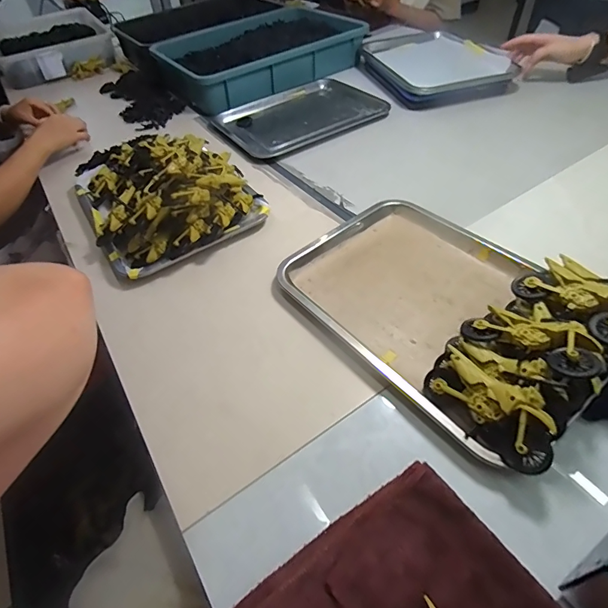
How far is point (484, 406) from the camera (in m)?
0.364
